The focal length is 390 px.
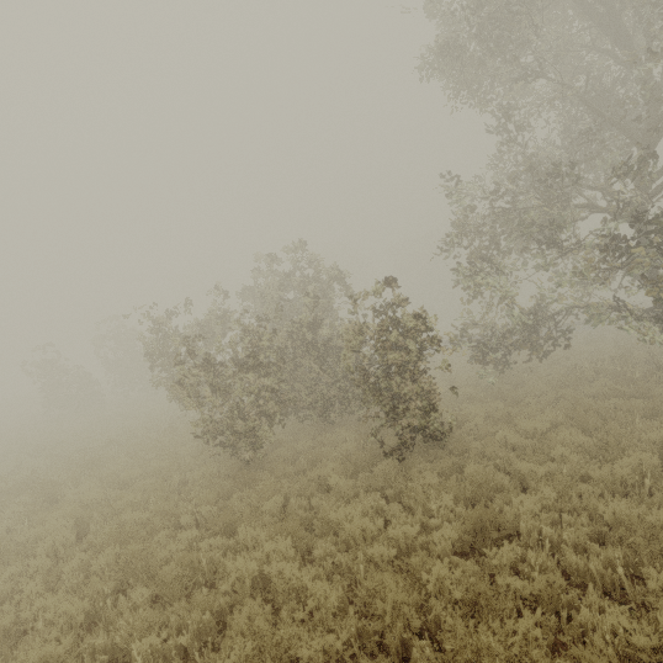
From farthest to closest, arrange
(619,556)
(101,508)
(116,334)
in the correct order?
(116,334) → (101,508) → (619,556)

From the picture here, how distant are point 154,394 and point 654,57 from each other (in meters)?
32.4

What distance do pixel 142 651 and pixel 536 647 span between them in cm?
443

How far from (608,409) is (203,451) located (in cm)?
1139

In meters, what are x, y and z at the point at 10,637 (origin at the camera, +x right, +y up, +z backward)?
(-4.86, -4.63, -5.78)

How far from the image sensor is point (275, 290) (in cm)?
1682

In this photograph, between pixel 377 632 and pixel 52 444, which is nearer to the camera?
pixel 377 632

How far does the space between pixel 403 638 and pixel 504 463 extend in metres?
5.33

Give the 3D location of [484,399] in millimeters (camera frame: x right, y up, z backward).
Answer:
(5384, -2428, -14022)

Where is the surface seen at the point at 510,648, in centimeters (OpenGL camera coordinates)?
(176, -314, -391)

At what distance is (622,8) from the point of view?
12039 mm

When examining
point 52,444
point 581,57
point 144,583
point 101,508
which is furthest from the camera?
point 52,444

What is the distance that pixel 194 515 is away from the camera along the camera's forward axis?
27.6ft

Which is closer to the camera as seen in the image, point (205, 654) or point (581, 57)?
point (205, 654)

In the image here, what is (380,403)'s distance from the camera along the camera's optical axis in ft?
30.3

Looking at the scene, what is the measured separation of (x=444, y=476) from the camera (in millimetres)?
8542

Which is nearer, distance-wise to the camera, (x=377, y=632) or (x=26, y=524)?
(x=377, y=632)

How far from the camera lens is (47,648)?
4544 mm

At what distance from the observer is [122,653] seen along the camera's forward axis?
5.00 m

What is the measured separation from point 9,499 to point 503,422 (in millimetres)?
14792

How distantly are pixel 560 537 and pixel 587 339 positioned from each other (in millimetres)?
21013

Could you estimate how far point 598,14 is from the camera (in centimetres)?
1243

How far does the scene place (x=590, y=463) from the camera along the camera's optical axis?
8.12 m
